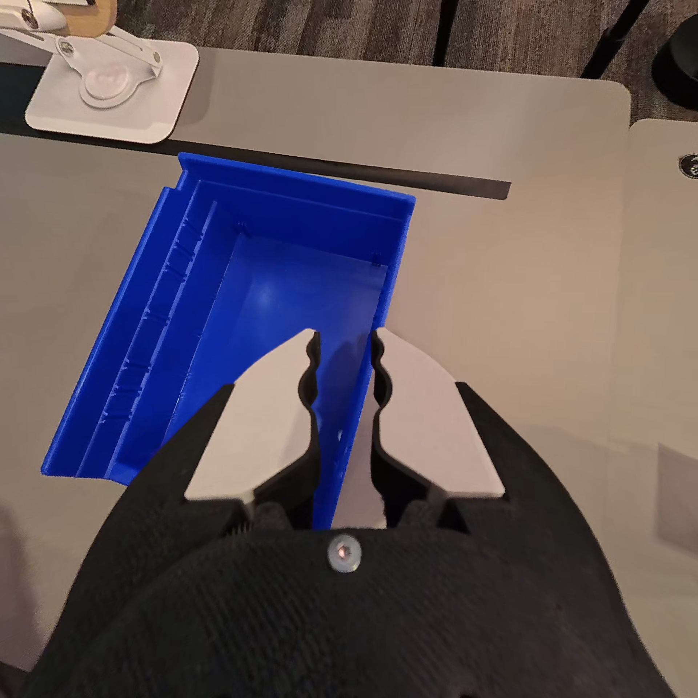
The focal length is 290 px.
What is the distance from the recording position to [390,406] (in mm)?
86

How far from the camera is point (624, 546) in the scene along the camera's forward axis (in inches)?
11.35

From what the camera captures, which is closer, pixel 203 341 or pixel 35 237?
pixel 203 341

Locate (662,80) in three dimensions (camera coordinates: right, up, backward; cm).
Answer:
(119.4, 102.1, -111.4)

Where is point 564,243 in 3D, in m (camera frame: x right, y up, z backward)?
(0.235, 0.115, -0.319)

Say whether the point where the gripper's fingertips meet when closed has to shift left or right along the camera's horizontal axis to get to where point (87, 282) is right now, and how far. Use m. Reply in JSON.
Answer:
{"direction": "left", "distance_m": 0.319}

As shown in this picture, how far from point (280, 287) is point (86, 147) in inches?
13.74

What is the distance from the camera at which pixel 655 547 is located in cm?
28.7

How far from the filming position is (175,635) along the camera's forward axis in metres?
0.041

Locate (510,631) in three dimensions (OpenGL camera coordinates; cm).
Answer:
(2.3, -4.0, -4.2)

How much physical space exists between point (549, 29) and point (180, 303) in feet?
6.144

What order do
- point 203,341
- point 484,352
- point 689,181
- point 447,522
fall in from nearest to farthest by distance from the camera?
point 447,522 < point 484,352 < point 203,341 < point 689,181

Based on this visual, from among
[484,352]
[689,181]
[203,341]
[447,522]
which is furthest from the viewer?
[689,181]

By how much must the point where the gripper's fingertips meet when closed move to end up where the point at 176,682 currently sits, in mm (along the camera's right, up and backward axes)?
(-21, -49, 108)

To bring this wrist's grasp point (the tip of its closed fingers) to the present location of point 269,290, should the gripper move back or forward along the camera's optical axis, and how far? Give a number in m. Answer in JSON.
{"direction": "forward", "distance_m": 0.188}

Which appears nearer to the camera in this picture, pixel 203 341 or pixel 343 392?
pixel 343 392

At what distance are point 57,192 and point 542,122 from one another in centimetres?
61.9

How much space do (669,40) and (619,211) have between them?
1509 mm

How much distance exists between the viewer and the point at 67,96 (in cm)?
41.1

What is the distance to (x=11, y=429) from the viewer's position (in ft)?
1.085

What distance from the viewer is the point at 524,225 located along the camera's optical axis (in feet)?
1.072

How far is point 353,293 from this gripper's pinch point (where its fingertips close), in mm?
188

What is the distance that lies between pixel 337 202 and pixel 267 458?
239mm

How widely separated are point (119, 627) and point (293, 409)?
0.169ft

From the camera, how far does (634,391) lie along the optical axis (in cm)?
31.3

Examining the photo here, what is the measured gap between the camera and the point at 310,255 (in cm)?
33.7
